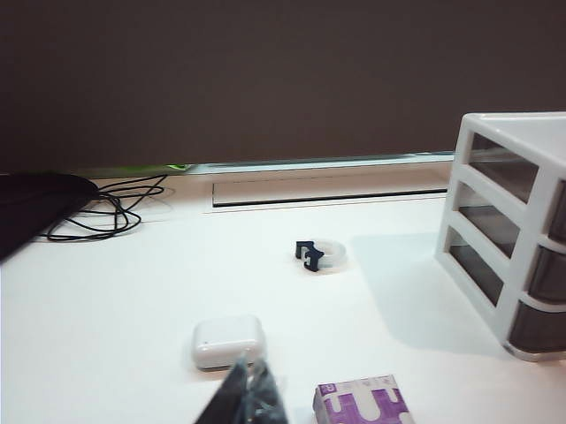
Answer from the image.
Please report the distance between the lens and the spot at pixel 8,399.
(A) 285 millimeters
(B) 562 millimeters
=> (A) 285 millimeters
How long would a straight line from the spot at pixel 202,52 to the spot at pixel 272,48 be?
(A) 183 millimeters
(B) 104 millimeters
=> (B) 104 millimeters
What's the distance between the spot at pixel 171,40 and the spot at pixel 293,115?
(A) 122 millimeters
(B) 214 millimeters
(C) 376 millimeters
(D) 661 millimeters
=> (B) 214 millimeters
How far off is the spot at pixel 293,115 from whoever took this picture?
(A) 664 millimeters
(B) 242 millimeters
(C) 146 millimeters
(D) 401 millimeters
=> (A) 664 millimeters
